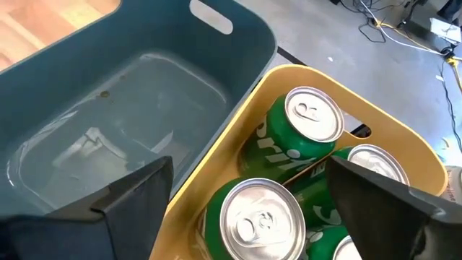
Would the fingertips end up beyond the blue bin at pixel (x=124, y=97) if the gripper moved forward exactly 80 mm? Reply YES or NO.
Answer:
NO
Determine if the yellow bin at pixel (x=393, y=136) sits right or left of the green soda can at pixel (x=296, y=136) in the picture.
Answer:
Right
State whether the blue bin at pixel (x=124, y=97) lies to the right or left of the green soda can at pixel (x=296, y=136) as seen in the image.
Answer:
Left
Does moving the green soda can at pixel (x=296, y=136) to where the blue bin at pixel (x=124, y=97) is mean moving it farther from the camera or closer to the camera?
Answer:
Farther
